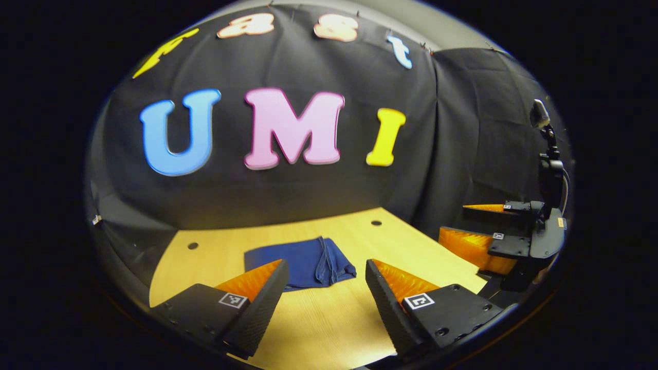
Along the viewing direction, how far away is the point at column 317, row 85? (Unit: centimetres) Answer in a sentence. Answer: The image puts the point at column 317, row 85 at a depth of 45.7 cm.
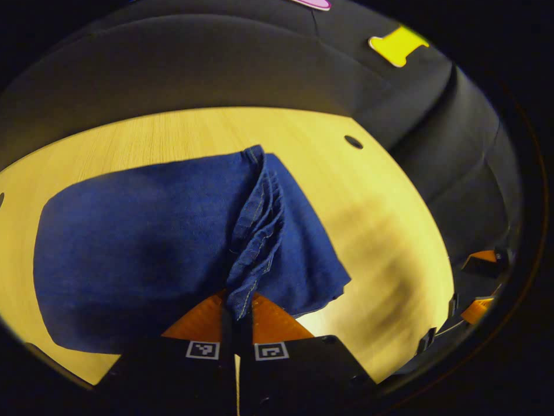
Along the viewing direction, how far away is the point at column 323, row 119? (Unit: centimetres) Answer in a sentence. Answer: The image puts the point at column 323, row 119 at a depth of 39.3 cm.
